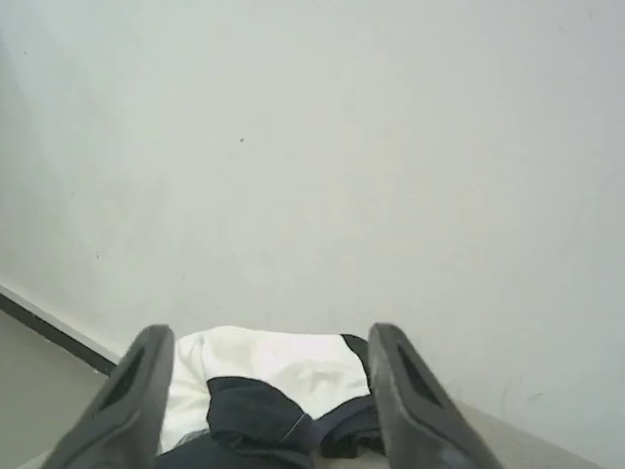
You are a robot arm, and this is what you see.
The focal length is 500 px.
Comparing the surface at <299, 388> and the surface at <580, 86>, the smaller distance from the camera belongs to the surface at <299, 388>.
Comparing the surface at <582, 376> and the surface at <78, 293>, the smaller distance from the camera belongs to the surface at <582, 376>.
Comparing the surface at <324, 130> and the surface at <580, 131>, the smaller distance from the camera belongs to the surface at <580, 131>.
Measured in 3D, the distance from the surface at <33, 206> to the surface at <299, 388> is 97 cm.
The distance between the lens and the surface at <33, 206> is 114 cm.
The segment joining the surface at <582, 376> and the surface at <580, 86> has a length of 36 cm.
